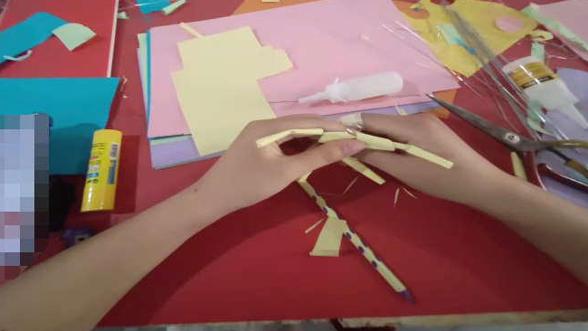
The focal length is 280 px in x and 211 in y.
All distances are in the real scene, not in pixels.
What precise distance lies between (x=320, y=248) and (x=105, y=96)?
0.972 feet

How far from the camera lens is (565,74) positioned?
0.32m

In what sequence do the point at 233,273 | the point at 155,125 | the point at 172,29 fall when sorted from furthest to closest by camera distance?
1. the point at 172,29
2. the point at 155,125
3. the point at 233,273

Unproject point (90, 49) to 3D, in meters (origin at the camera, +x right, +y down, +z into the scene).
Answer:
(-0.253, -0.187, 0.295)

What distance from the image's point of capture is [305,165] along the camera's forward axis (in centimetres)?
20.1

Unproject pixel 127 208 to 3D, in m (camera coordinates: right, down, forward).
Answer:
(-0.154, 0.051, 0.263)

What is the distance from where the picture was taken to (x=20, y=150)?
0.801ft

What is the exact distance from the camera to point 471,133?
0.977 feet

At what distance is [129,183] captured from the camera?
0.27 metres

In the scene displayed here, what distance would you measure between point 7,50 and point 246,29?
29.7cm

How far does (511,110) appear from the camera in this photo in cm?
30.2

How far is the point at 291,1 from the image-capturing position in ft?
1.08

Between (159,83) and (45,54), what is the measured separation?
16.1cm

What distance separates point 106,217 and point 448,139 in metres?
0.29

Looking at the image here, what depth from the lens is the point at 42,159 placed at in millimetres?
244

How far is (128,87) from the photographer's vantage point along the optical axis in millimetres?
294

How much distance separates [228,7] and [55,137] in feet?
0.97

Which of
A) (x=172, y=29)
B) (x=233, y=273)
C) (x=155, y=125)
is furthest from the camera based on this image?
(x=172, y=29)

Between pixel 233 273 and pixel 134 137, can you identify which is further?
pixel 134 137

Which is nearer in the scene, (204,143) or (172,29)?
(204,143)

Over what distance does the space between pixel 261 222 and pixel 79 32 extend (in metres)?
0.38

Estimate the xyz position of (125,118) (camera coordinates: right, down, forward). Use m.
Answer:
(-0.184, -0.066, 0.283)
